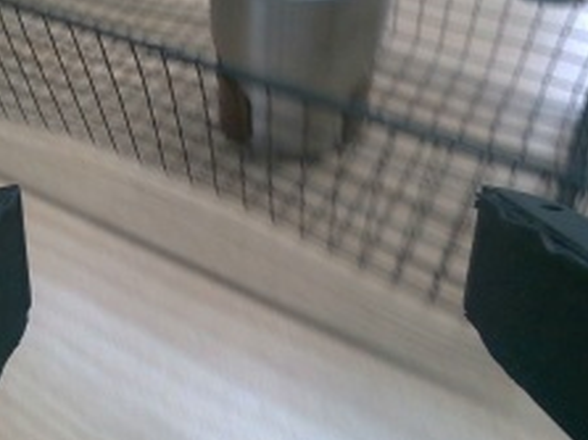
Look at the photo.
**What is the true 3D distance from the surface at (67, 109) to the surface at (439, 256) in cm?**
19.2 centimetres.

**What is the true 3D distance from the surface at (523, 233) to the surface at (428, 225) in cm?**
15.5 centimetres.

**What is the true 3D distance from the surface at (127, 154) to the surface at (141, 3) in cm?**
13.8 centimetres.

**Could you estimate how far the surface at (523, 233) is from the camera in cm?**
8.5 centimetres.

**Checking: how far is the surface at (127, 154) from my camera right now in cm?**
26.0 centimetres.

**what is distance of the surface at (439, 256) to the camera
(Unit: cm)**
22.9 centimetres.

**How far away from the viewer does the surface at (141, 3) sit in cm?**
34.5 centimetres.

